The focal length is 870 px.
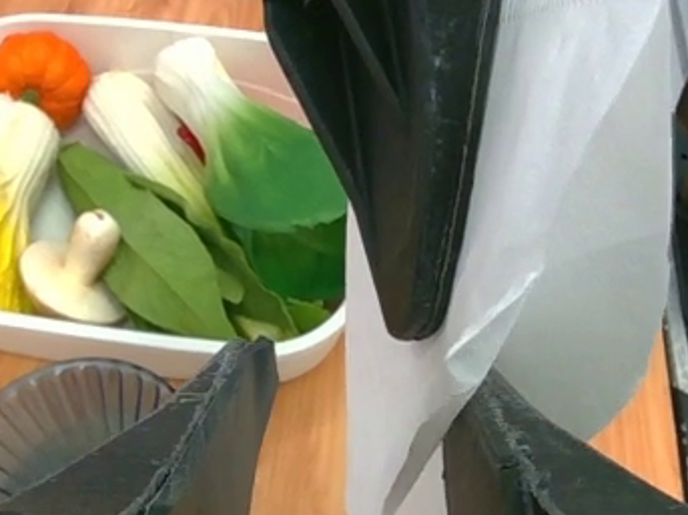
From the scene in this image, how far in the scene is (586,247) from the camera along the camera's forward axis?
0.380ft

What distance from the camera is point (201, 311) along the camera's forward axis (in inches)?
20.36

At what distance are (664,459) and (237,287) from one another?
0.929 ft

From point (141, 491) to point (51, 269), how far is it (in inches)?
20.02

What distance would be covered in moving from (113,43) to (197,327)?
0.280 m

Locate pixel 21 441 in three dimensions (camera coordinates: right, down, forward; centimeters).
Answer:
(-13.2, 7.5, 35.5)

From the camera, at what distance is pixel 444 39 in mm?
136

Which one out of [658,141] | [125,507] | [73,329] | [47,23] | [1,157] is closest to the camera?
[125,507]

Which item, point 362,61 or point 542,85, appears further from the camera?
point 362,61

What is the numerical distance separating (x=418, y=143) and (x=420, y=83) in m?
0.010

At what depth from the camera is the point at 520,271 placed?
0.123 meters

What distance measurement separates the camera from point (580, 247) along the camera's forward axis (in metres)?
0.116

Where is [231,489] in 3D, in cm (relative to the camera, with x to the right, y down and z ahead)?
(-1.5, 3.0, 11.3)

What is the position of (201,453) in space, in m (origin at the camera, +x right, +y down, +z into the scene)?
(-0.015, 0.021, 0.094)

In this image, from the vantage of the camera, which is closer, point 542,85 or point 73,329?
point 542,85

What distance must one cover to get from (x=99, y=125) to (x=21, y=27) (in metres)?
0.103

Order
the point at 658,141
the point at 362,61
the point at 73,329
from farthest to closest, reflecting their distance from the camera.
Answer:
the point at 73,329
the point at 362,61
the point at 658,141

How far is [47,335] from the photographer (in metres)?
0.512

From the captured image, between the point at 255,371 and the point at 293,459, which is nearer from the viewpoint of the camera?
the point at 255,371

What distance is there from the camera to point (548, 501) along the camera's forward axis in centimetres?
8.2

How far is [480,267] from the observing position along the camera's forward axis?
13.8 cm

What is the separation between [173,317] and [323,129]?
376 millimetres

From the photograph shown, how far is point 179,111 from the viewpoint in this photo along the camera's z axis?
2.089 feet
